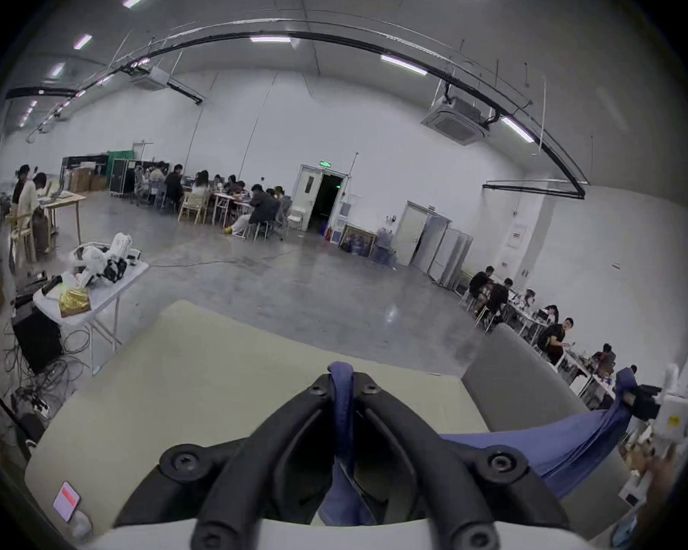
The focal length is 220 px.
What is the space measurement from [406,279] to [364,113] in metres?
5.17

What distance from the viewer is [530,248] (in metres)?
5.38

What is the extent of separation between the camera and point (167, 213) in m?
4.04

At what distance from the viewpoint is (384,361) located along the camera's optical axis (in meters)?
2.06

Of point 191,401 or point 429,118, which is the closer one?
point 191,401

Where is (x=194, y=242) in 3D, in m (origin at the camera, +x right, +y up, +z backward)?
(-2.555, 0.577, -3.114)

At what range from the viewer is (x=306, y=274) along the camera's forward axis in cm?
358.0

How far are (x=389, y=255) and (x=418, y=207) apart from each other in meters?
1.90

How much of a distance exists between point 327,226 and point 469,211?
15.768ft

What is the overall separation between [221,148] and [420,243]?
7.60 m

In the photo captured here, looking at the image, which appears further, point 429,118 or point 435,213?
point 435,213

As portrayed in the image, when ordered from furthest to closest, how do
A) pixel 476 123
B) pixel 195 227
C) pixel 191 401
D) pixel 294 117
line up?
pixel 294 117 → pixel 195 227 → pixel 476 123 → pixel 191 401

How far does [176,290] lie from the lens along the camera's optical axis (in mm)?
1813

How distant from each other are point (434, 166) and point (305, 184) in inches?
161.22

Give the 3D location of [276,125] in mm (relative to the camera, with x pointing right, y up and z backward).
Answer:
(-2074, 4658, -5472)

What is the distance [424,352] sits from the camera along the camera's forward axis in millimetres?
2470

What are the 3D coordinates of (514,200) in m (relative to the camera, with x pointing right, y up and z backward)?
(6.300, 2.797, -6.055)

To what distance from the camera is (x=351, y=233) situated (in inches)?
243.93

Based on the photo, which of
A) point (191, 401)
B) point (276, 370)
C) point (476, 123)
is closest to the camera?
point (191, 401)

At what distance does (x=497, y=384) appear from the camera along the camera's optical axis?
0.94m

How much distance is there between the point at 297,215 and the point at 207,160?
3.81m

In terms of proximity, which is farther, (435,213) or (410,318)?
(435,213)

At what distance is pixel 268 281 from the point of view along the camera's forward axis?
9.298 ft
